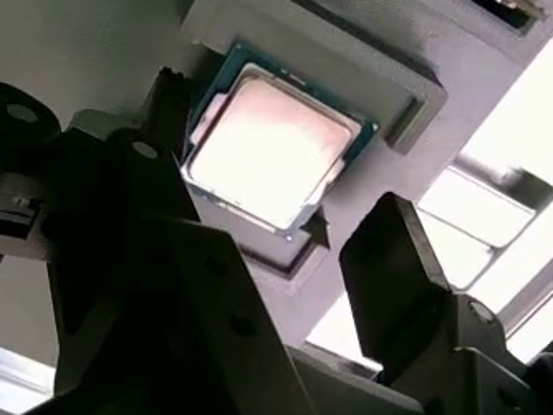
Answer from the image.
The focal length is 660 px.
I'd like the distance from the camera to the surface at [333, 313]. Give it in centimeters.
20.0cm

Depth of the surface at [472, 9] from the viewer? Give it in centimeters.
12.3cm

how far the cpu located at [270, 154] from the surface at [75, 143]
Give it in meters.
0.049m

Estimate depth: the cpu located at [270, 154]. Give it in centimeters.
14.9cm

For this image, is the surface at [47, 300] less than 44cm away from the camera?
yes

